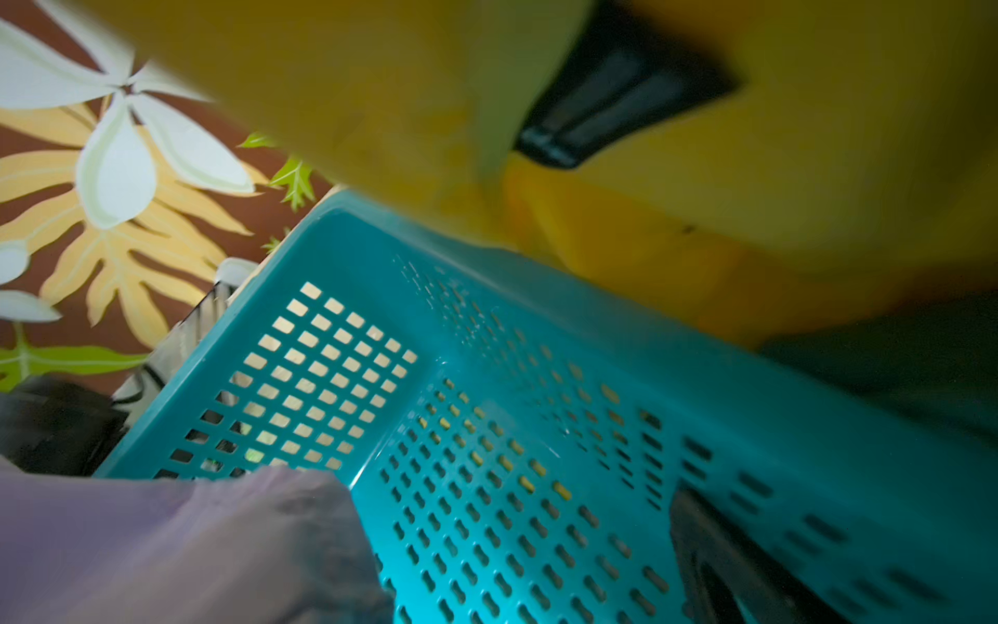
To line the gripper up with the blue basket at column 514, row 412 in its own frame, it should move 0.8cm to the right and 4.2cm down.
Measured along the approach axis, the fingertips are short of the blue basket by 8.4cm.
